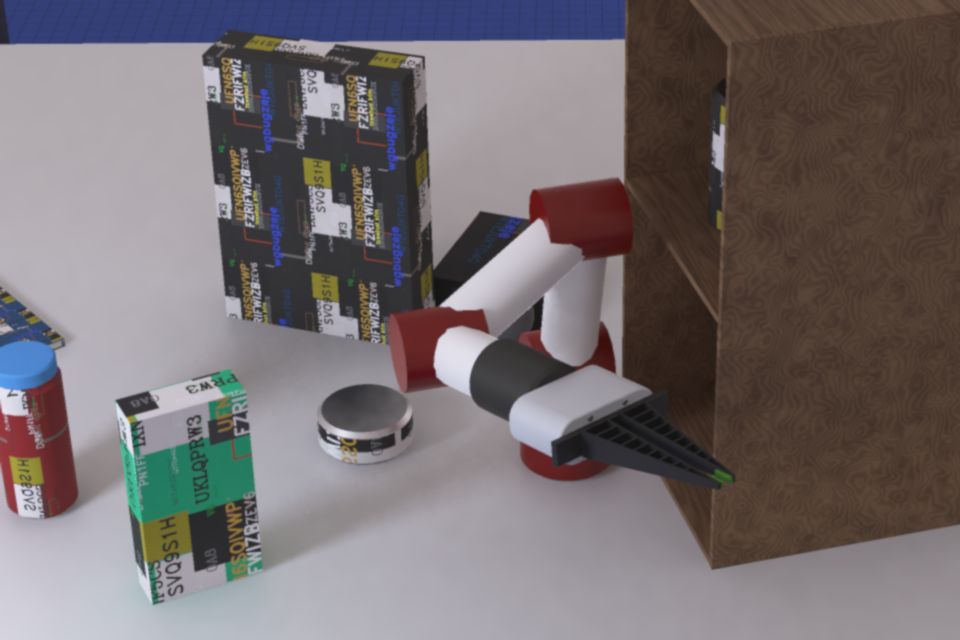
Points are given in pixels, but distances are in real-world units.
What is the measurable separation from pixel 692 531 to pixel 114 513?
19.53 inches

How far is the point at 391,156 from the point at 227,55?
0.580 feet

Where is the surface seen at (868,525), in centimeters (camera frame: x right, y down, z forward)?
(32.3, 17.1, 192.5)

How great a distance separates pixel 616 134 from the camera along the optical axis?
257.1cm

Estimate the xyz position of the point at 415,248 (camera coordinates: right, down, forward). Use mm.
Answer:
(-60, -67, 2159)

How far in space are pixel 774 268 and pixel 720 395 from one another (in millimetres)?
116

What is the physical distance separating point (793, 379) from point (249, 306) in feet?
2.079

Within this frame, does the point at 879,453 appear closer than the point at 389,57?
Yes

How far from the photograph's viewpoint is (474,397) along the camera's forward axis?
1.766m

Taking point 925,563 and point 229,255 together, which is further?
point 229,255

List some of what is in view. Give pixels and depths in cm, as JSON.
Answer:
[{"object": "box", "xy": [320, 183], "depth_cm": 214.1}, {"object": "jar", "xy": [35, 432], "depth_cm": 193.5}]

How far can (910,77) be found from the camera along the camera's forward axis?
5.605ft

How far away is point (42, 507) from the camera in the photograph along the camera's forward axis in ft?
6.480

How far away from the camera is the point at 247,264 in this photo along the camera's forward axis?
7.282ft

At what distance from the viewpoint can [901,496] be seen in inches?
75.50

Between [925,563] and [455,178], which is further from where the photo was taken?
[455,178]

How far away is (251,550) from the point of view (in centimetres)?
190.2

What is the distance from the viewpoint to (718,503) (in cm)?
187.1
